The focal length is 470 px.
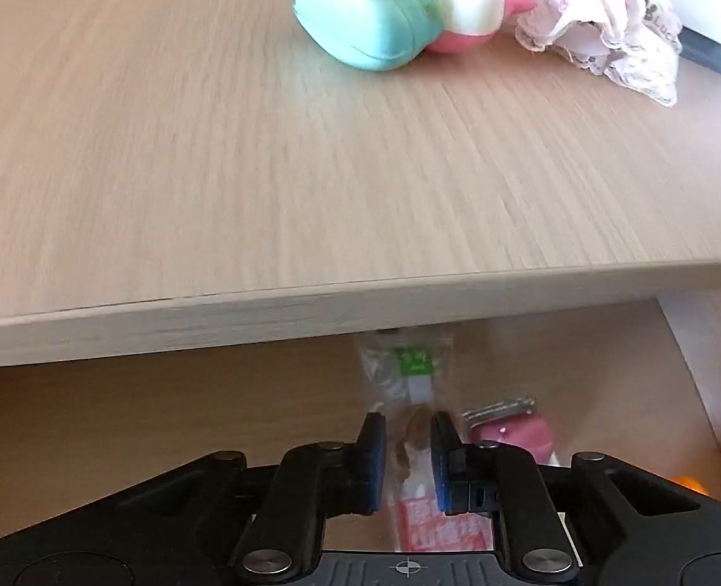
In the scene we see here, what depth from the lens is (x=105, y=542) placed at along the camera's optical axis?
0.059 metres

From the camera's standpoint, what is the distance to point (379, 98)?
0.184m

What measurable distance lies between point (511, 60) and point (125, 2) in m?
0.223

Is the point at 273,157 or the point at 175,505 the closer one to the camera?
the point at 175,505

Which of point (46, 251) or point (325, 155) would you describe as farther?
point (325, 155)

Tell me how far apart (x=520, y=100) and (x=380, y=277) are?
12.8cm

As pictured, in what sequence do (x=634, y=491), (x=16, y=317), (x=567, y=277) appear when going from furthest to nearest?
(x=567, y=277) → (x=16, y=317) → (x=634, y=491)

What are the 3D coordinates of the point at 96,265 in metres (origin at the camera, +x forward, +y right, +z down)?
(0.125, -0.078, -0.009)

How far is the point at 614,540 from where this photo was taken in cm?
6.2

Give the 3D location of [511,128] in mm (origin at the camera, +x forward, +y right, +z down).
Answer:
(188, 63, -71)

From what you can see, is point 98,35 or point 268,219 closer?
point 268,219

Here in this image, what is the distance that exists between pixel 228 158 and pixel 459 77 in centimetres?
11.7

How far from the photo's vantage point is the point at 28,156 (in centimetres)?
14.3

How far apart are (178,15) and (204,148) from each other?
12.0cm

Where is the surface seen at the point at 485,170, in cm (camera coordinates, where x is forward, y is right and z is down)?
(16.9, 4.5, -4.6)

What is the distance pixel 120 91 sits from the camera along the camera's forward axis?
16.8 centimetres

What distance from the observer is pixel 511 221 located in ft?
0.512

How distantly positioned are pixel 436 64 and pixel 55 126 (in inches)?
6.75

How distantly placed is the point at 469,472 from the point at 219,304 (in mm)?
76

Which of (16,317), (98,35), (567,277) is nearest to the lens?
(16,317)

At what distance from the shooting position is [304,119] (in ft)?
0.555

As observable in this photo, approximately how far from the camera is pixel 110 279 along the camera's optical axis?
0.405ft

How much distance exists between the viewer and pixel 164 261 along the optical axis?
12.8 centimetres
